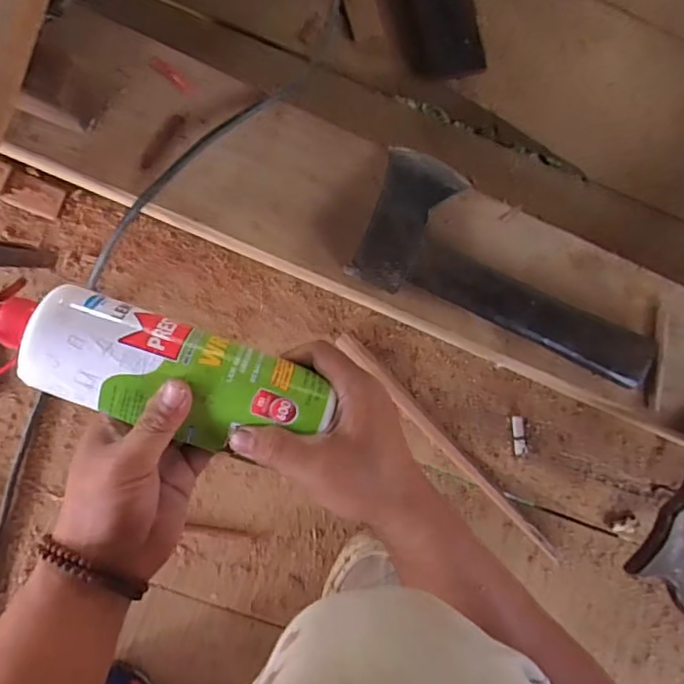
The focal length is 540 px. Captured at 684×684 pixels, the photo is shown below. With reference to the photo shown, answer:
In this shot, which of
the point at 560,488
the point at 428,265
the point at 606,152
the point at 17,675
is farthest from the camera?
the point at 606,152

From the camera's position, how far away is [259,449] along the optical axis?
312mm

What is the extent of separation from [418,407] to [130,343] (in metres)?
0.301

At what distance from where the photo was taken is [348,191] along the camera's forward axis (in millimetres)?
446

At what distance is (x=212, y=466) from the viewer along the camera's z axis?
51.8cm

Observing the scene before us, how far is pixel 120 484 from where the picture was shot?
0.987 feet

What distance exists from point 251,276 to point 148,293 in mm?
99

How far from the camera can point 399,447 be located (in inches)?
13.14

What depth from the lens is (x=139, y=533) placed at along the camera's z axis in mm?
313

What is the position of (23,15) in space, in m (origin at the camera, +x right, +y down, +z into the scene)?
(-0.203, -0.208, 0.343)

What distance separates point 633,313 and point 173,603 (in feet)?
1.617

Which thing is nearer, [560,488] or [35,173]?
[35,173]

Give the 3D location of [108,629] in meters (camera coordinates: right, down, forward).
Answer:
(-0.132, 0.162, 0.304)

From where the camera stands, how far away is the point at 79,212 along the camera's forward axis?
1.651ft

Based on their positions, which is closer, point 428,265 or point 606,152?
point 428,265

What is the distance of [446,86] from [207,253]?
29.6 cm

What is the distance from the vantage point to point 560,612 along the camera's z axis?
1.787 ft

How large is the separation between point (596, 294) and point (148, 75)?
0.416m

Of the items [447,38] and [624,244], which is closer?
[447,38]

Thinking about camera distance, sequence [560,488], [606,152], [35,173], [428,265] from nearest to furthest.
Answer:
[428,265] < [35,173] < [560,488] < [606,152]

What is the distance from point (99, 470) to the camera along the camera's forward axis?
0.305m

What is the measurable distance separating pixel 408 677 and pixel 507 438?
40.0cm

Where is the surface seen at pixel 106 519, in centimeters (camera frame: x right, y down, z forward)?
(-13.0, 9.8, 29.7)
